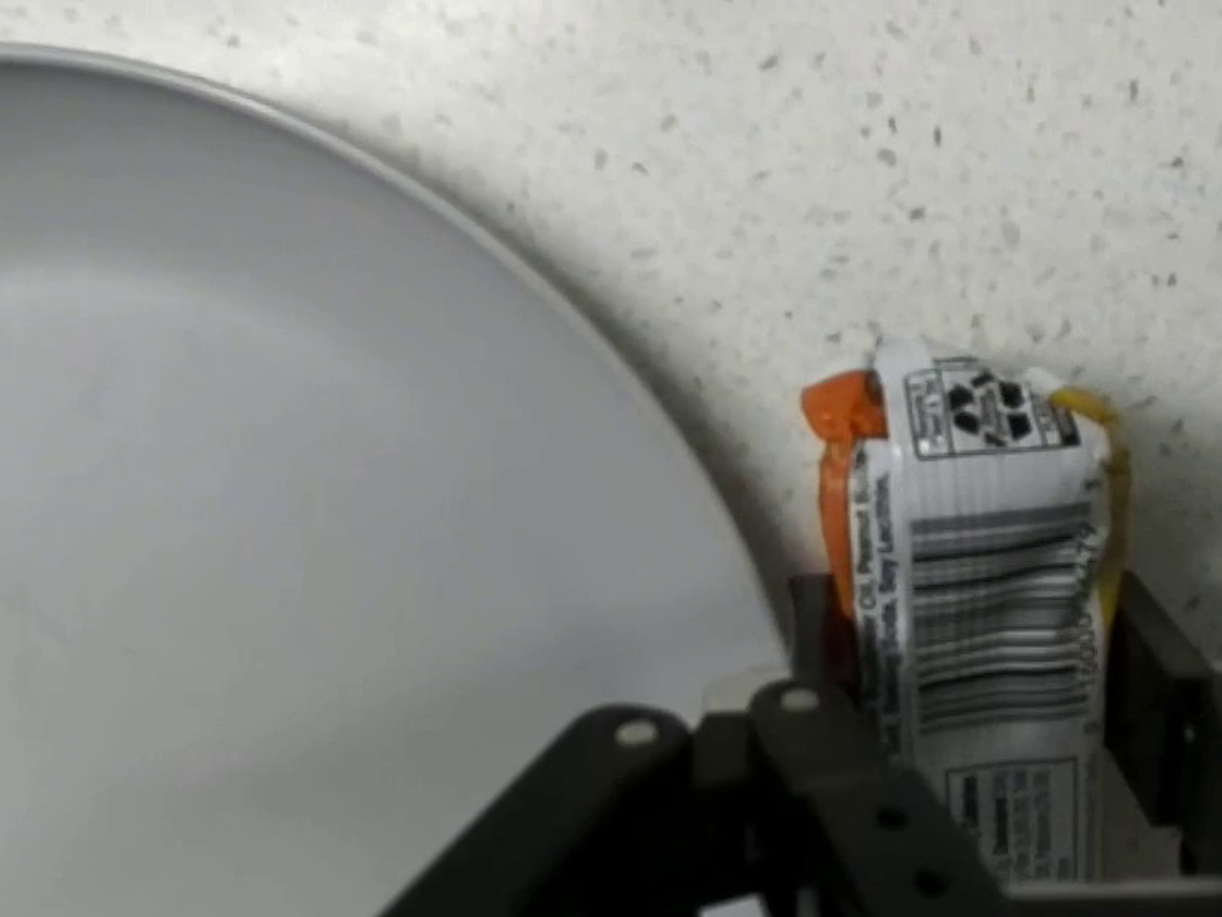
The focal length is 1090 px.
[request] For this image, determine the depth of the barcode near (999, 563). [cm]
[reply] 14.7 centimetres
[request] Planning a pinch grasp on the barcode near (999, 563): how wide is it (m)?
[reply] 0.024 metres
